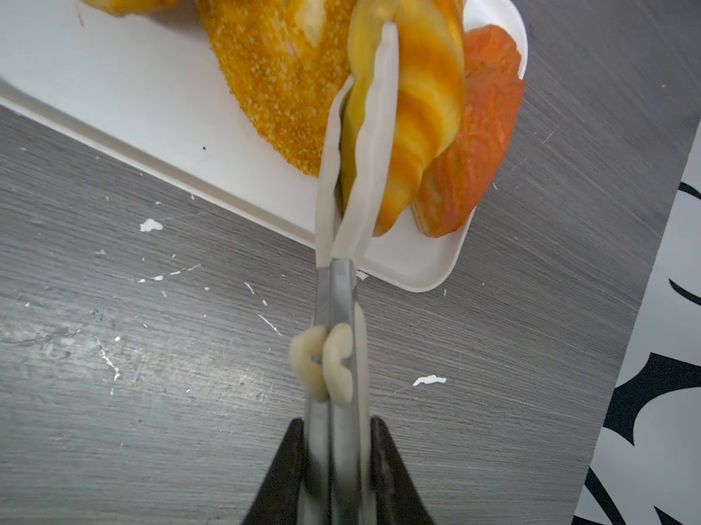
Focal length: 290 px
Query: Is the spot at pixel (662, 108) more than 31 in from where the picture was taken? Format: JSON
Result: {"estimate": false}
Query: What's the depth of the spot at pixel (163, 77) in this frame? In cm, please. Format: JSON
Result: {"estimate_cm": 15.6}
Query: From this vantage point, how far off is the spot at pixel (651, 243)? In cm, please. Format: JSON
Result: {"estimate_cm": 37.7}
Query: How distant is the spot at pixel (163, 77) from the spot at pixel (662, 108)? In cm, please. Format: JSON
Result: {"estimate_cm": 50.3}
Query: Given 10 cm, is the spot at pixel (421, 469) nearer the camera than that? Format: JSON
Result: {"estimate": false}
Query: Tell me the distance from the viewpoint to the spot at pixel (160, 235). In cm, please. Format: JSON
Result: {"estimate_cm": 16.5}
